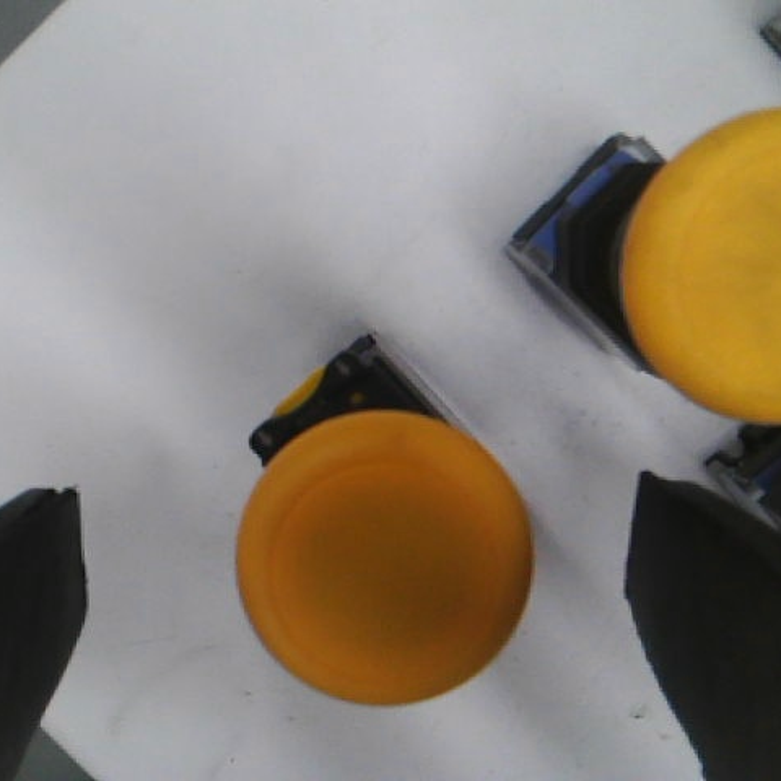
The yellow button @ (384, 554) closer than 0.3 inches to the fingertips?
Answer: no
